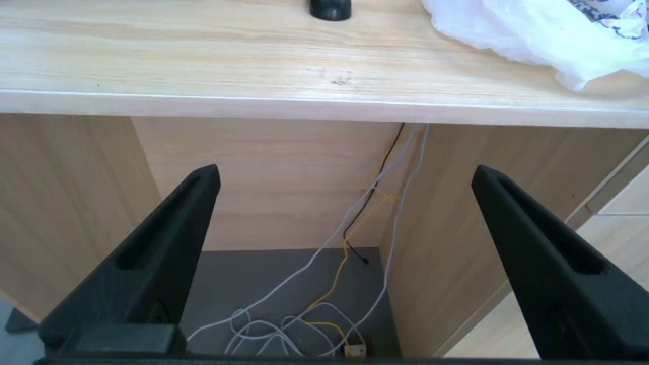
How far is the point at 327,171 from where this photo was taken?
3.295 feet

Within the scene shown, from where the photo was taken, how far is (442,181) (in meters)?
0.80

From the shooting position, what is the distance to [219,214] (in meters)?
1.10

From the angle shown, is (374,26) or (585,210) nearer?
(374,26)

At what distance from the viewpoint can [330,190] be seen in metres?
1.06

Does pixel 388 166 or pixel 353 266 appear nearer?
pixel 388 166

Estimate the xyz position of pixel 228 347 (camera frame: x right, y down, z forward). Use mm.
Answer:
(-293, 491, 1046)

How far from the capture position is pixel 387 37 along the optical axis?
1.169 ft

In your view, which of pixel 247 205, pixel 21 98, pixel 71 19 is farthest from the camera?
pixel 247 205

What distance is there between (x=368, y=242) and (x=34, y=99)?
114.5cm

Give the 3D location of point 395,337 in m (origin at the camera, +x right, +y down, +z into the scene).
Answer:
(0.236, 0.485, 1.103)

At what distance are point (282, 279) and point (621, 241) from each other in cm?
94.7

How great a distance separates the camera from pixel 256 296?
1146mm

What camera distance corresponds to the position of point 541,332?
0.09m

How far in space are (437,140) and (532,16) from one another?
518 millimetres

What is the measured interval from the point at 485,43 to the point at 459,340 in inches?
24.94

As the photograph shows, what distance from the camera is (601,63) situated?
302 millimetres

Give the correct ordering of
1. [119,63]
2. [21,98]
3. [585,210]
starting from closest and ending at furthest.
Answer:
1. [21,98]
2. [119,63]
3. [585,210]

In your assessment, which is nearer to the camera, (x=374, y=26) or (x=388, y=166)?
(x=374, y=26)

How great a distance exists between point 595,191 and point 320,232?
88.0 cm

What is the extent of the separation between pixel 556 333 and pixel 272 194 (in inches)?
38.95

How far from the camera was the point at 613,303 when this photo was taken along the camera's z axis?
7.6 cm

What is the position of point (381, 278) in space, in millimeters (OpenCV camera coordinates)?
(210, 324, 1222)
